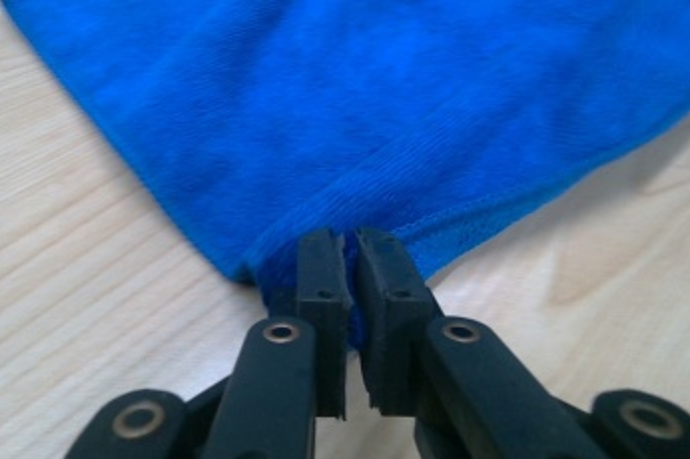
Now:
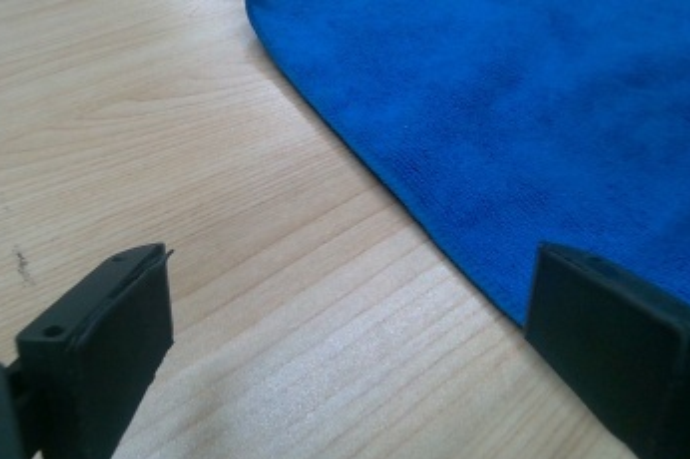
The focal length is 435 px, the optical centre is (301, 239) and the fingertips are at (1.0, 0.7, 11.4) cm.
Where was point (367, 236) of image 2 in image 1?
[122, 215]
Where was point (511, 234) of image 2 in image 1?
[244, 190]
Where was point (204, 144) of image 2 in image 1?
out of view
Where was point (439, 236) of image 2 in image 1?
[170, 204]
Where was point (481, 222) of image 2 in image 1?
[215, 184]
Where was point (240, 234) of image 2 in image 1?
[0, 223]
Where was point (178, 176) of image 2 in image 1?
out of view
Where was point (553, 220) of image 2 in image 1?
[289, 163]
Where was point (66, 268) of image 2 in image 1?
out of view
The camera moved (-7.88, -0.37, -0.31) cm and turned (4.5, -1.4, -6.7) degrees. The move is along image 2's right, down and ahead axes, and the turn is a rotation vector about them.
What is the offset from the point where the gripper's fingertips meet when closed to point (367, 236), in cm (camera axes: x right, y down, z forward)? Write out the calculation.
Match in image 1: (122, 215)
Lens distortion: small
Without the rotation = (122, 215) rotated by (-4.5, 1.4, 6.7) degrees = (137, 229)
Shift in x = 137 - 367 = -230 px
Pixels from centre = 137 - 301 = -164 px
Depth = (focal length · move right - pixels from centre · move ahead) / shift = (435 · (-7.88) - (-164) · (-0.31)) / (-230) = (-3427.8 - 50.84) / (-230) = -3478.64 / (-230) = 15.1 cm
Right of the camera = (x - centre x) · depth / focal length = (367 - 301) · 15.1 / 435 = 2.3 cm
Down from the camera = (y - centre y) · depth / focal length = (236 - 239) · 15.1 / 435 = -0.1 cm
Offset = (right, down, depth) - fingertips = (2.3, -0.1, 15.1) - (1.0, 0.7, 11.4) = (1.3, -0.8, 3.7) cm
If I closed now, would that point be between the fingertips? no
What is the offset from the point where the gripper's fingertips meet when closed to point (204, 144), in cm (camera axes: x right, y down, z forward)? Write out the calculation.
Match in image 1: out of view, so can't triangulate
Depth by eye ≈ 18.0 cm
Right of the camera = (x - centre x) · depth / focal length = (204 - 301) · 18.0 / 435 = -4.0 cm
Down from the camera = (y - centre y) · depth / focal length = (144 - 239) · 18.0 / 435 = -3.9 cm
Offset = (right, down, depth) - fingertips = (-4.0, -3.9, 18.0) - (1.0, 0.7, 11.4) = (-5.0, -4.6, 6.6) cm
If I closed now, would that point be between the fingertips? no
